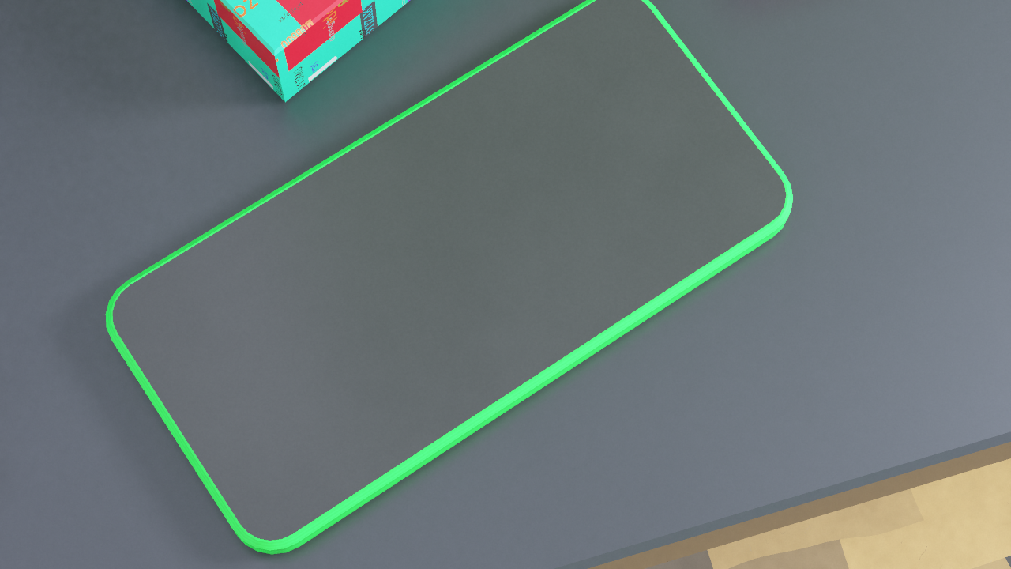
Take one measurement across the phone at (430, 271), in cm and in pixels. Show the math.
True size ≈ 16.0 cm
Opposite edges: (174, 438), (716, 86)
Apparent size = √((716 − 174)² + (438 − 86)²) = 646 px
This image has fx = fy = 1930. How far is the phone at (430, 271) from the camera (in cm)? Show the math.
Distance from the camera = focal length × true size ÷ apparent size = 1930 × 16.0 ÷ 646 = 47.8 cm
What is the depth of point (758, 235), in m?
0.475
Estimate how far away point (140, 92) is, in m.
0.493
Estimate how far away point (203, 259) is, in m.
0.470
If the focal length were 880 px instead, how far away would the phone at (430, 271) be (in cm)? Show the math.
Distance from the camera = focal length × true size ÷ apparent size = 880 × 16.0 ÷ 646 = 21.8 cm
